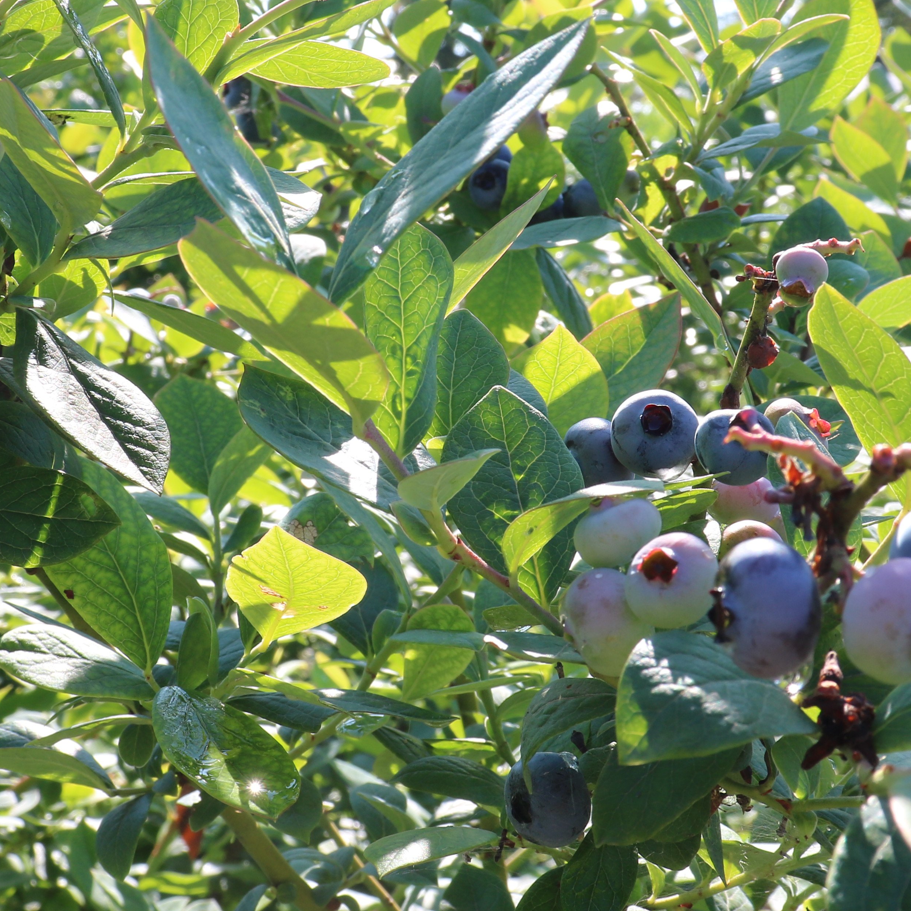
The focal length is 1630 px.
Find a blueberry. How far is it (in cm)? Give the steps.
Position in the image: (769, 608)
Opposite edges: (764, 539), (775, 678)
Apparent size = √((775 − 764)² + (678 − 539)²) = 139 px
Real size ≈ 1.6 cm
Distance from the camera = focal length × real size ÷ apparent size = 1630 × 1.6 ÷ 139 = 18.8 cm
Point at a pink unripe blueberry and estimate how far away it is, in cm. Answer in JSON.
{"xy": [897, 619], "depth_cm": 17.8}
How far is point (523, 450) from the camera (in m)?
0.241
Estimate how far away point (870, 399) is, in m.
0.225
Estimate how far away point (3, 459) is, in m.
0.261
